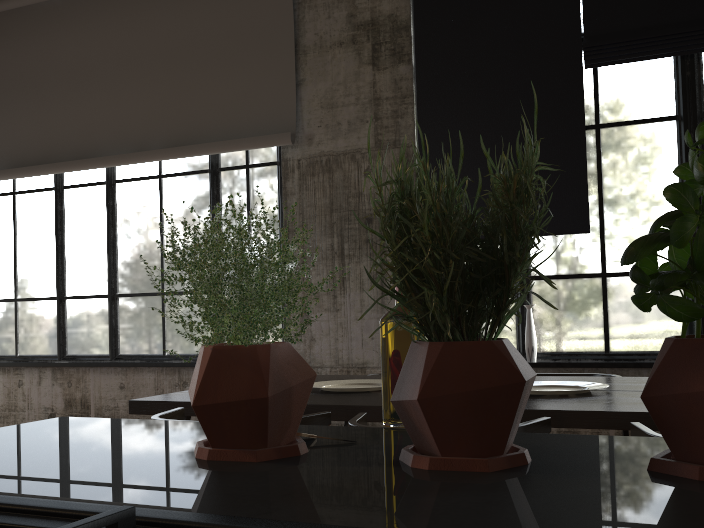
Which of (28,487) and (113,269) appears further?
(113,269)

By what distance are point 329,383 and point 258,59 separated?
3.46 m

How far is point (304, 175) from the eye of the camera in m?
7.08

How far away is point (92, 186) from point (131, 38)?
139cm

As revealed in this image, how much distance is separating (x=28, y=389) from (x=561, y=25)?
5630mm

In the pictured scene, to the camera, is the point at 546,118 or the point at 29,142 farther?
the point at 29,142

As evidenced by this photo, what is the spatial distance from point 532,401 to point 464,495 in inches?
124

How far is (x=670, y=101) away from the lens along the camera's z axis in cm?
612

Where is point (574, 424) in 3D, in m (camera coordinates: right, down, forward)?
(0.85, 0.61, 3.43)

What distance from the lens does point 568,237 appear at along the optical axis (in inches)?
250

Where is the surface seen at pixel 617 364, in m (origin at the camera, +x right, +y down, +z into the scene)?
(1.78, 0.68, 6.05)

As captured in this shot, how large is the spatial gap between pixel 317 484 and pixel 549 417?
8.90ft

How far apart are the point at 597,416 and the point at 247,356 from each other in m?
2.73

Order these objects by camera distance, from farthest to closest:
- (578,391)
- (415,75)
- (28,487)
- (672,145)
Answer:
(415,75), (672,145), (578,391), (28,487)

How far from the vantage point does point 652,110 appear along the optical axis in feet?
20.2

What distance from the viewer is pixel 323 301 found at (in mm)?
6978

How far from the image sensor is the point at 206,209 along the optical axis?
756 centimetres

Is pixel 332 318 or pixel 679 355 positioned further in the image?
pixel 332 318

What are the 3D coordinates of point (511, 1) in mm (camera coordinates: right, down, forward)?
(1143, -1890, 6489)

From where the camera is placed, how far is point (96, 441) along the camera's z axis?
1059 millimetres

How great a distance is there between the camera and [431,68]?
6712 millimetres

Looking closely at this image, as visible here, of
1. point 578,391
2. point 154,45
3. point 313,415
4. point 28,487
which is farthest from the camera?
point 154,45

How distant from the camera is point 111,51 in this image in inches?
309
